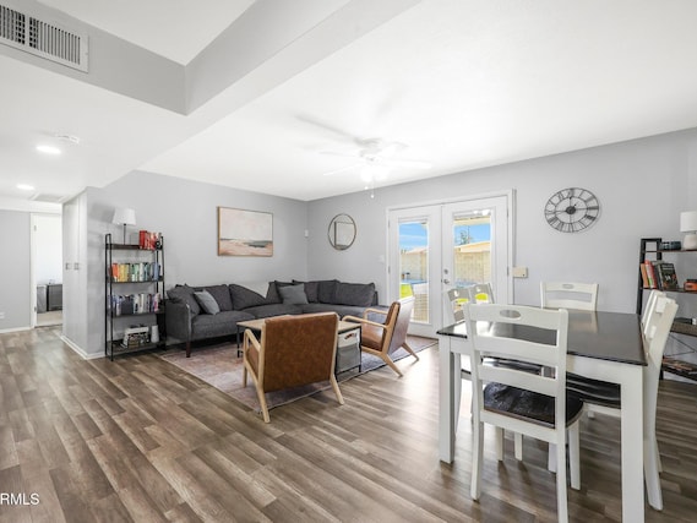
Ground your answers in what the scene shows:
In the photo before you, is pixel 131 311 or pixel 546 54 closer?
pixel 546 54

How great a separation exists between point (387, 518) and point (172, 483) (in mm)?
1212

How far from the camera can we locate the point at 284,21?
1548mm

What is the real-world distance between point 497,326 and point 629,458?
831 mm

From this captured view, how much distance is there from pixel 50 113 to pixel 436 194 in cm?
452

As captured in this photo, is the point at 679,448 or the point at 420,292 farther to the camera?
the point at 420,292

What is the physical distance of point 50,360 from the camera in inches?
165

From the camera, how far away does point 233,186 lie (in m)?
5.81

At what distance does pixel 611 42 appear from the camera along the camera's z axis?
2.01 m

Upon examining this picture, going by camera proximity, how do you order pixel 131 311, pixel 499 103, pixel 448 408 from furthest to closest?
pixel 131 311 > pixel 499 103 > pixel 448 408

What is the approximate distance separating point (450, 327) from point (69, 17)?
2789 millimetres

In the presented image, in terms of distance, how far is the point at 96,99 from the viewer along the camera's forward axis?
2.04 metres

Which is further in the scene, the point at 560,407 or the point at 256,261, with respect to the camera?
the point at 256,261

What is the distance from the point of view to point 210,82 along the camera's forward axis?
2031mm

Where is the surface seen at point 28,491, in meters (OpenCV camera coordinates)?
(-1.76, 1.27, 1.81)

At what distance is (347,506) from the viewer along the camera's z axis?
1703 mm

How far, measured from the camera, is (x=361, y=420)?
2.61 metres

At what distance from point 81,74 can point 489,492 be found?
3182mm

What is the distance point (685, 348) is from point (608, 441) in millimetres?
1997

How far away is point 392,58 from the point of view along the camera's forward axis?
2132 millimetres

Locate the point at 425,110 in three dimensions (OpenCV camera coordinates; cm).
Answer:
(66, -129, 289)

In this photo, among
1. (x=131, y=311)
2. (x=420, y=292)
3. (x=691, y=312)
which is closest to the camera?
(x=691, y=312)

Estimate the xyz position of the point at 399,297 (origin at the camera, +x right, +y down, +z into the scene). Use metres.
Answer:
(0.88, 0.61, 5.76)
